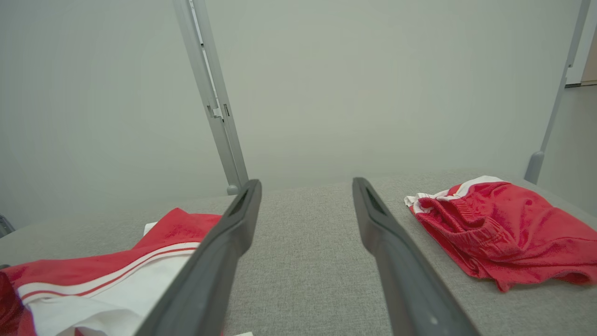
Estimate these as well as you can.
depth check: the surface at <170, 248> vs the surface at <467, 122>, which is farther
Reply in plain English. Looks like the surface at <467, 122>.
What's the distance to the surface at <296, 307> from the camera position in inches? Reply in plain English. The camera is 8.6 inches from the surface at <296, 307>.
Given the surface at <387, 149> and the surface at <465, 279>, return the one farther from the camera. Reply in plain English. The surface at <387, 149>, I'd say.
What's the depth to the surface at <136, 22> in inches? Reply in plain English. I'd say 23.0 inches.
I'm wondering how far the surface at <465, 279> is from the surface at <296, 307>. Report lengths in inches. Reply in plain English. ~6.7 inches
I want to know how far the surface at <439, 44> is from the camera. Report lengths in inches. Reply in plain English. Roughly 23.4 inches.
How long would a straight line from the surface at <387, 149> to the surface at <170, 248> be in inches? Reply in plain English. I'd say 25.6 inches.
